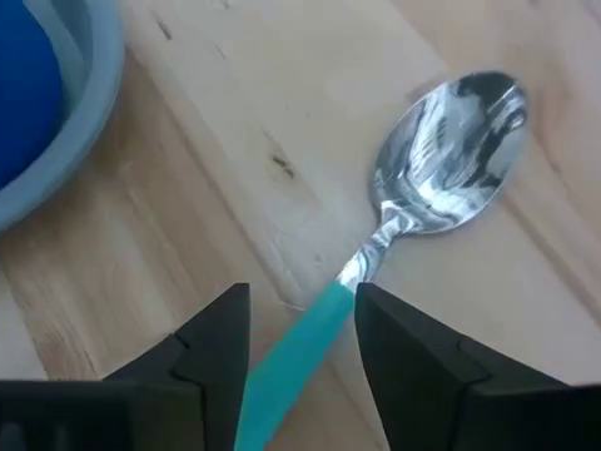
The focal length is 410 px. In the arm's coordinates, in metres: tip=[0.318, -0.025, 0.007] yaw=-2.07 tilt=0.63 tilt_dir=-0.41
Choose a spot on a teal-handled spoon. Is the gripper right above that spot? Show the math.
Teal-handled spoon: pixel (450, 149)
Going straight down, the gripper lands at: (300, 305)
Offset right in the image ≈ 0.051 m
Offset up in the image ≈ 0.051 m
Image right, in the arm's axes = (cos(yaw), sin(yaw)) = (cos(-2.07), sin(-2.07)) = (-0.479, -0.878)
Image up, in the arm's axes = (-sin(yaw), cos(yaw)) = (0.878, -0.479)
Move = offset right × image right + offset up × image up = 0.051 × (-0.479, -0.878) + 0.051 × (0.878, -0.479) = (0.020, -0.069) m
Target = tip + move = (0.318, -0.025) + (0.020, -0.069) = (0.338, -0.094) m
Distance to move = √(0.020² + (-0.069)²) = 0.072 m
Lined up (within 0.02 m)? 0.072 ≥ 0.02, so no
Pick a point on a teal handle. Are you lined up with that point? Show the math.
Teal handle: pixel (303, 328)
Going straight down, the gripper lands at: (300, 305)
Offset right in the image ≈ 0.001 m
Offset up in the image ≈ -0.008 m
Image right, in the arm's axes = (cos(yaw), sin(yaw)) = (cos(-2.07), sin(-2.07)) = (-0.479, -0.878)
Image up, in the arm's axes = (-sin(yaw), cos(yaw)) = (0.878, -0.479)
Move = offset right × image right + offset up × image up = 0.001 × (-0.479, -0.878) + (-0.008) × (0.878, -0.479) = (-0.008, 0.003) m
Target = tip + move = (0.318, -0.025) + (-0.008, 0.003) = (0.310, -0.022) m
Distance to move = √((-0.008)² + 0.003²) = 0.009 m
Lined up (within 0.02 m)? 0.009 < 0.02, so yes
